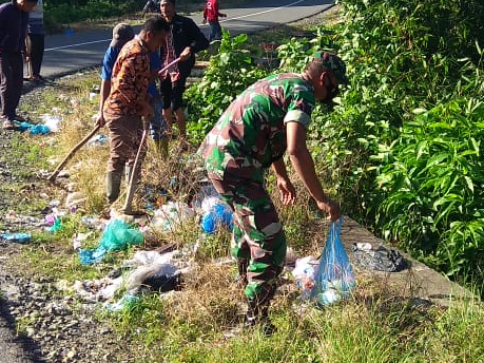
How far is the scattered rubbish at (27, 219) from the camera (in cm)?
629.3
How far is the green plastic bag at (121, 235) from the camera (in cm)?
558.6
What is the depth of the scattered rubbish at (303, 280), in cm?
493.8
